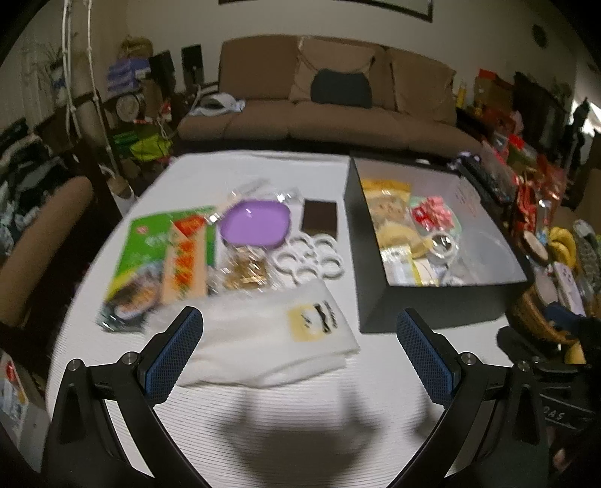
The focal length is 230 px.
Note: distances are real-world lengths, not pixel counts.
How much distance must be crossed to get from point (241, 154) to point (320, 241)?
41.3 cm

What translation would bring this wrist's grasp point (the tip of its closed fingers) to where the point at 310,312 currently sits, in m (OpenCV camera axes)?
(0.015, 0.055, 0.160)

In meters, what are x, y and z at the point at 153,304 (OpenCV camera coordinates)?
(-0.231, 0.098, 0.306)

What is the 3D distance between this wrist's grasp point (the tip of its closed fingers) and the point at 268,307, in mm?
159

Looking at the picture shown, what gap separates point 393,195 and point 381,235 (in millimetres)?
134

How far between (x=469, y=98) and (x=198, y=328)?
2.342m

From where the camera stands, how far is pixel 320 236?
1.336 feet

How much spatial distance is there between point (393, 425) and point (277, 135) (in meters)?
1.138

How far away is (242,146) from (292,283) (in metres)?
0.947

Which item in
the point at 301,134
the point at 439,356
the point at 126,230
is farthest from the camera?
the point at 301,134

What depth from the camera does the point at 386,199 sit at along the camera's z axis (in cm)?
41.9

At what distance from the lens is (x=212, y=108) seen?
105.0 cm

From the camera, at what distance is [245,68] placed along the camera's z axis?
1244mm

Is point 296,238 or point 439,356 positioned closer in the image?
point 439,356

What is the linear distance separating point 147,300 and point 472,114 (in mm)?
2026

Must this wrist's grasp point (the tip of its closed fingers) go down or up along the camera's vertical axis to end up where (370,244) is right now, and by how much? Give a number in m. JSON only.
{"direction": "up", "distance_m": 0.032}

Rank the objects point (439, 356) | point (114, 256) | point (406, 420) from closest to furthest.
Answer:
point (439, 356) → point (406, 420) → point (114, 256)

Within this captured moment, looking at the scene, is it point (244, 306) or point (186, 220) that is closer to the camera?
point (244, 306)

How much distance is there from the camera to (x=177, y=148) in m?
1.141

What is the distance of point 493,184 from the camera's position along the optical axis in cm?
38.3

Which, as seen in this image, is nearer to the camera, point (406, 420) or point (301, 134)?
point (406, 420)

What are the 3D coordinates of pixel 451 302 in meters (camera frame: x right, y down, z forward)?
(0.187, 0.073, 0.233)

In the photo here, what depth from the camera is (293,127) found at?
1.022 m

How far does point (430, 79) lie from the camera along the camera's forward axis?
44.66 inches

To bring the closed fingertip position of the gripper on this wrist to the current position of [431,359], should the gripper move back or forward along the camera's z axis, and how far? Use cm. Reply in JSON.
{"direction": "back", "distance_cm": 6.1}

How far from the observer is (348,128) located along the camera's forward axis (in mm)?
1007

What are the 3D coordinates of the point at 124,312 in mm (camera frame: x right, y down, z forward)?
(-285, 113, 286)
